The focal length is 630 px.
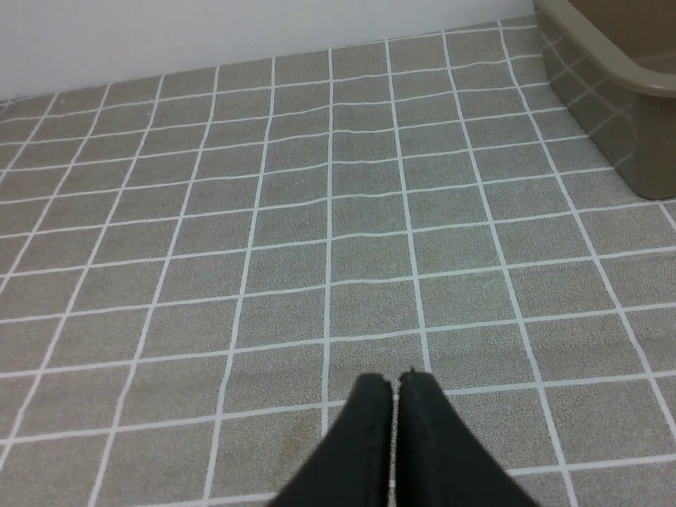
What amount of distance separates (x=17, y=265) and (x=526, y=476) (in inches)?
12.10

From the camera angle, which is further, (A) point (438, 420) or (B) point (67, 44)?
(B) point (67, 44)

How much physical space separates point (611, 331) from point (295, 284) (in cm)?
15.8

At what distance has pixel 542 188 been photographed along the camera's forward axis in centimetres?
37.1

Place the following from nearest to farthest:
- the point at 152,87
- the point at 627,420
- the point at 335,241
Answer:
the point at 627,420
the point at 335,241
the point at 152,87

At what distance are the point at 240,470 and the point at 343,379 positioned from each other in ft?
0.190

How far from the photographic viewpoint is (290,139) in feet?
1.474

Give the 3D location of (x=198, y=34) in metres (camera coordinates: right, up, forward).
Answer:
(-0.113, 0.179, 0.534)

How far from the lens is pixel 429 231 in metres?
0.355

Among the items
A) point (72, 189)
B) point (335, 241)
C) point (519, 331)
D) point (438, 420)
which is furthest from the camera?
point (72, 189)

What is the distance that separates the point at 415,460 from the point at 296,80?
1.497ft

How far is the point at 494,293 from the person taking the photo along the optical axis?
312mm

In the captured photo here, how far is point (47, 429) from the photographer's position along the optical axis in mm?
292

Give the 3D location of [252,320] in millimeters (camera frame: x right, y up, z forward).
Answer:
(-43, -34, 323)

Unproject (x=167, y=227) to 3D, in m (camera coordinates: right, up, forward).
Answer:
(-0.103, 0.016, 0.393)

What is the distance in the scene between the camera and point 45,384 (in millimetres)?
313

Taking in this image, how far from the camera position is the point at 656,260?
315 millimetres

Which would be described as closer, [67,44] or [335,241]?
[335,241]

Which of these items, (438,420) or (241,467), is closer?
(438,420)

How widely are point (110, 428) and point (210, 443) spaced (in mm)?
48

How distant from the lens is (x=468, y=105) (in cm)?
45.3

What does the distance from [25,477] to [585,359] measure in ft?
0.801

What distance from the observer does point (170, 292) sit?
348 mm
